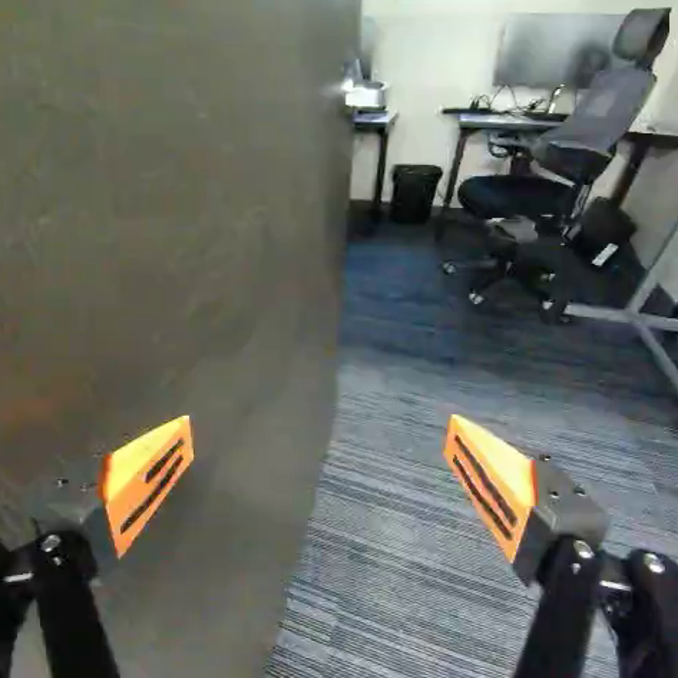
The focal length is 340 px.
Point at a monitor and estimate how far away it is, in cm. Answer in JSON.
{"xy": [549, 49], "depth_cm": 199.4}
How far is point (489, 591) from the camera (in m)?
0.849
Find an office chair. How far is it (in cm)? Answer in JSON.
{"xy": [541, 182], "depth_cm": 168.4}
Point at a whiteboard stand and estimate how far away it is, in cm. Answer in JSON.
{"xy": [667, 361], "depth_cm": 133.1}
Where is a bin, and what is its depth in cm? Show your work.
Pixel: (416, 191)
Opposite edges: (392, 193), (435, 195)
Size in pixels = sqrt((435 - 392)^2 + (195 - 193)^2) = 43 px
True size ≈ 33.5 cm
Distance from the camera = focal length * true size / size in pixels = 340 * 33.5 / 43 = 264.9 cm
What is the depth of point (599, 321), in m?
1.706
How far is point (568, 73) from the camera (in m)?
2.036
